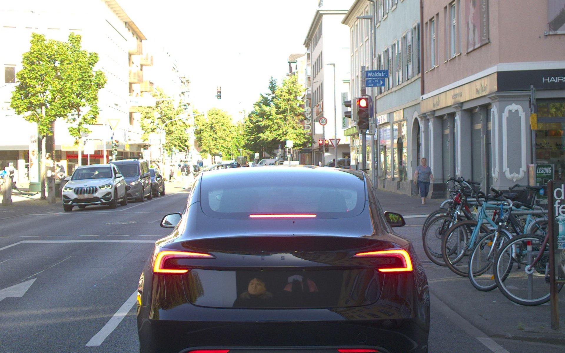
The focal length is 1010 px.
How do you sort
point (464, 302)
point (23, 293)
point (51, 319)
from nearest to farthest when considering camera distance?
point (51, 319), point (464, 302), point (23, 293)

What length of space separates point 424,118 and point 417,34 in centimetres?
353

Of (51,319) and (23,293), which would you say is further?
(23,293)

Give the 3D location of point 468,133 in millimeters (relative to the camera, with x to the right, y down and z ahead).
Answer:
(6037, -1278, 32444)

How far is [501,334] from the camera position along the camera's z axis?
8730 mm

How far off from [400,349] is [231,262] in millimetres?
1082

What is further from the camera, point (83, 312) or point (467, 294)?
point (467, 294)

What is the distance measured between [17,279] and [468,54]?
22.3 metres

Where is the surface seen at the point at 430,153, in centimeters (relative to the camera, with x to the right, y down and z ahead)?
(584, -76, 3926)

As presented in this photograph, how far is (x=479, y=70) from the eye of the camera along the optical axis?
30885mm

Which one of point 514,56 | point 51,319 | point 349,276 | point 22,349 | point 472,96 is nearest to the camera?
point 349,276

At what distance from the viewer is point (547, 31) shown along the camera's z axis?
26901 mm

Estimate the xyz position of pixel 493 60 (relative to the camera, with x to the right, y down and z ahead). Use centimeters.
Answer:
(614, -322, 2906)

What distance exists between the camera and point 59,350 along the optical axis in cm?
813

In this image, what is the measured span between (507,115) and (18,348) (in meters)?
21.0

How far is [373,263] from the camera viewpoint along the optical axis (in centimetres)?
587

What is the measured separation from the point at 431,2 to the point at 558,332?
105ft

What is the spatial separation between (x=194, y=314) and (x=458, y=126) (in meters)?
30.0

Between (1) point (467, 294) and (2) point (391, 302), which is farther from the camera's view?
(1) point (467, 294)

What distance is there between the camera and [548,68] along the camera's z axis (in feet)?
88.0

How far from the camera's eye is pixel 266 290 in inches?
223

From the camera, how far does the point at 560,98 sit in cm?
2687

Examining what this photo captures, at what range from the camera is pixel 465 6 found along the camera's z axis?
108 ft
